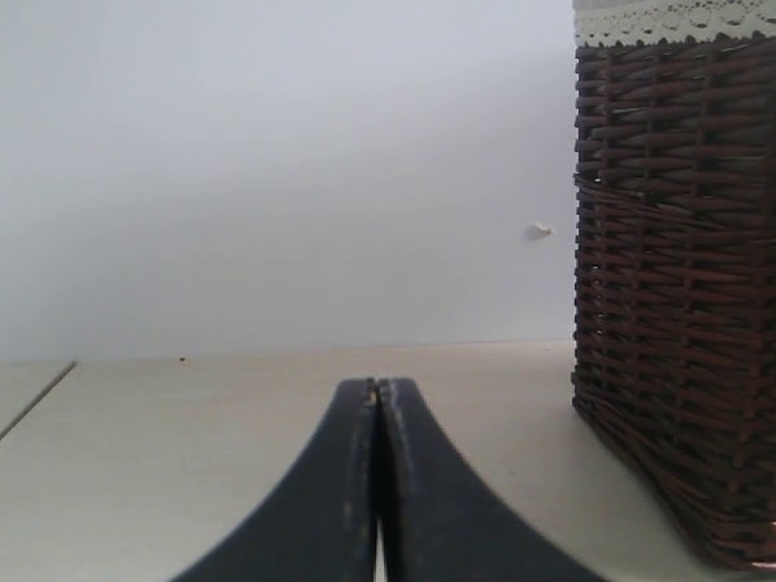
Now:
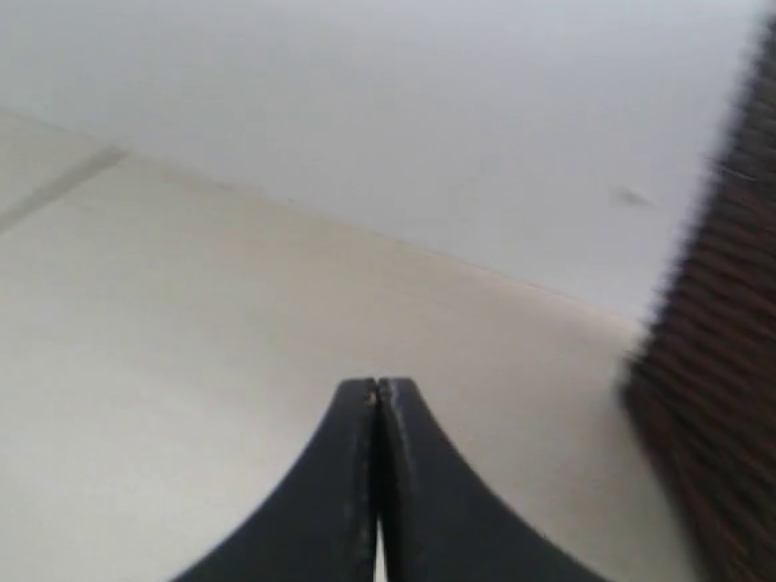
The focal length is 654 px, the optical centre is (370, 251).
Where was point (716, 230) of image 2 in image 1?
[590, 231]
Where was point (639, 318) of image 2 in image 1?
hidden
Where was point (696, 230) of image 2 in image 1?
[579, 237]
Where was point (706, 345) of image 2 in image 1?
[618, 330]
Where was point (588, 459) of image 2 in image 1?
[559, 471]
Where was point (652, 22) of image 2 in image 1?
[493, 80]
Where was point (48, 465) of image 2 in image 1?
out of view
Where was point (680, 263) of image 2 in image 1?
[577, 268]
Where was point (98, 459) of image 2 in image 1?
out of view
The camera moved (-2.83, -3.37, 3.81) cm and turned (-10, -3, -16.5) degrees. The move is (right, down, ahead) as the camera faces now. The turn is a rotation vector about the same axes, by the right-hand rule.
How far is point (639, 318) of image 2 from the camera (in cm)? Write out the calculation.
Match in image 1: hidden, so can't triangulate
Depth by eye ≈ 67.3 cm
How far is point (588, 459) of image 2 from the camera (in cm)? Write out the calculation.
Match in image 1: (559, 471)
Lens distortion: small
With the camera's turn undone = (559, 471) rotated by (10, 3, 16.5) degrees = (534, 400)
Shift in y = 400 − 459 = -59 px
Pixels from centre = 400 − 251 = 149 px
Depth = (focal length × move down − pixels from centre × move ahead) / shift = (654 × (-3.37) − 149 × 3.81) / (-59) = (-2203.98 − 567.69) / (-59) = -2771.67 / (-59) = 47.0 cm
